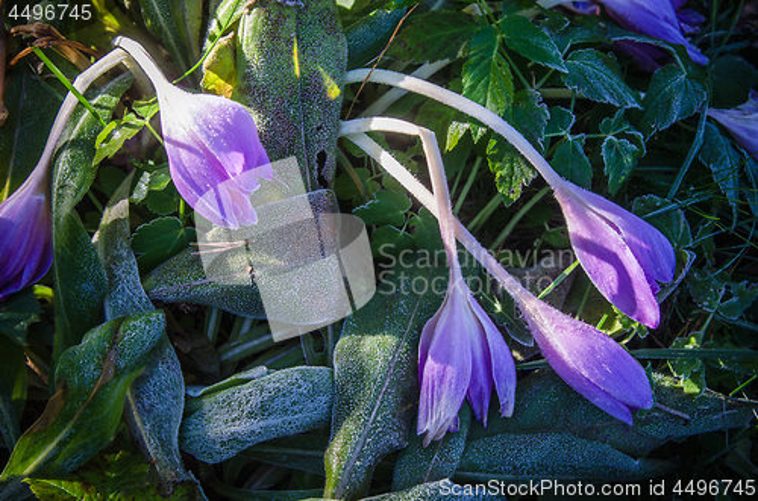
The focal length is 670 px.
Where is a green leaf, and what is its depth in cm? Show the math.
Position in the image: (162, 365)
Opposite edges: (111, 199), (172, 489)
Span in the image = sqrt((172 - 111)^2 + (489 - 199)^2) = 296 px
Actual span: about 10.7 cm
Distance = focal length * actual span / span in the image = 670 * 10.7 / 296 = 24.2 cm
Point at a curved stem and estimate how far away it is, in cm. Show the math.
Position in the image: (463, 108)
Opposite edges: (352, 70), (564, 180)
Span in the image = sqrt((564 - 352)^2 + (180 - 70)^2) = 239 px
Actual span: about 8.4 cm
Distance = focal length * actual span / span in the image = 670 * 8.4 / 239 = 23.5 cm
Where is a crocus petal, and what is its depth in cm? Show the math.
Position in the image: (444, 371)
Opposite edges: (429, 442), (457, 294)
Span in the image = sqrt((457 - 429)^2 + (442 - 294)^2) = 151 px
Actual span: about 5.1 cm
Distance = focal length * actual span / span in the image = 670 * 5.1 / 151 = 22.6 cm
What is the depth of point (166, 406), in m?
0.239
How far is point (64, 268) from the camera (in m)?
0.242
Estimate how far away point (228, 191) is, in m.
0.208
